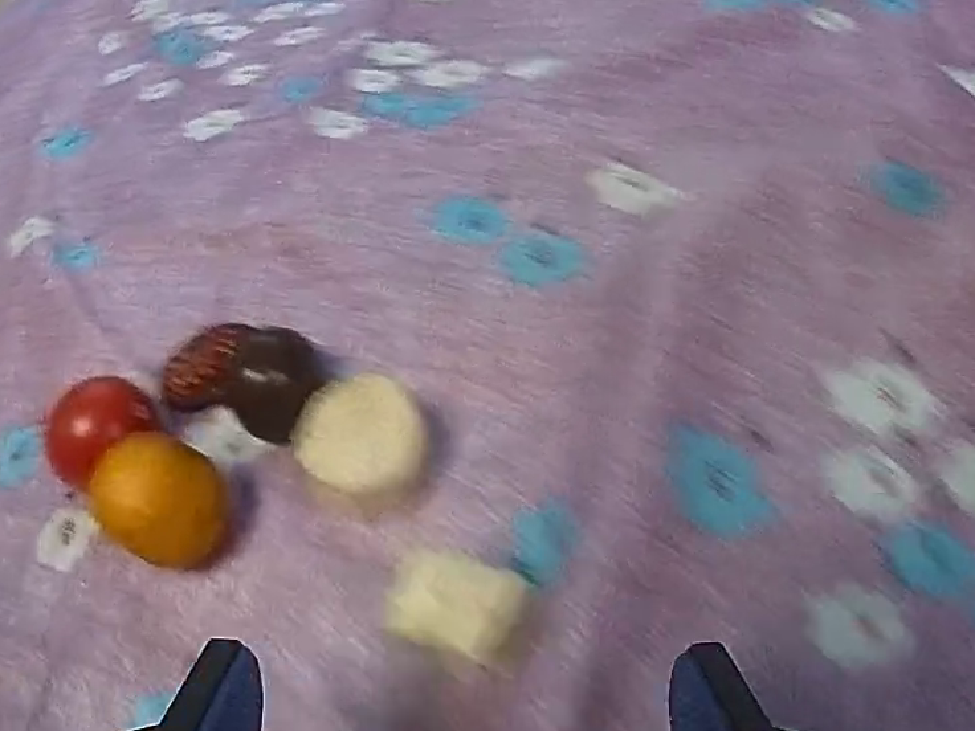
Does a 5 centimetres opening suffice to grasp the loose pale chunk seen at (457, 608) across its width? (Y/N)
Y
